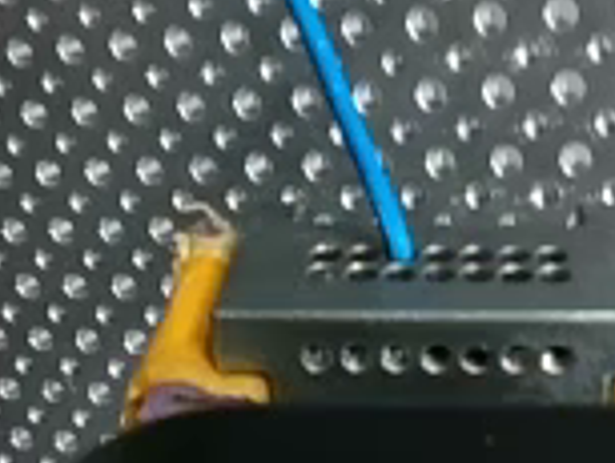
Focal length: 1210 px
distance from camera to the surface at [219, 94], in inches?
About 14.6 in from the camera.

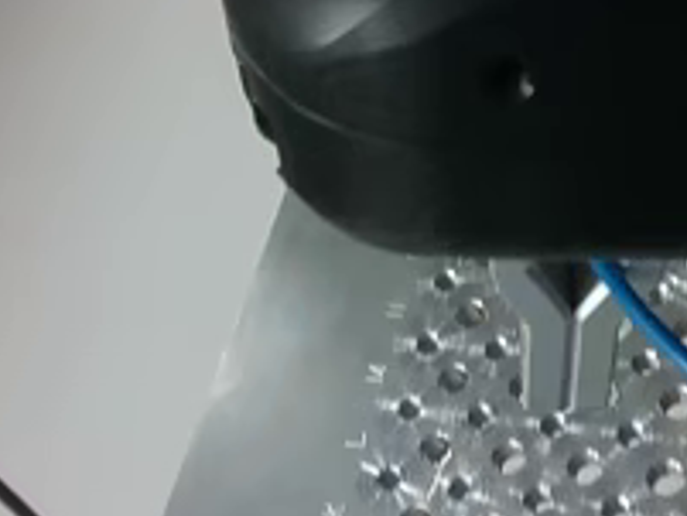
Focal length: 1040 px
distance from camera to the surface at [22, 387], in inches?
About 49.3 in from the camera.

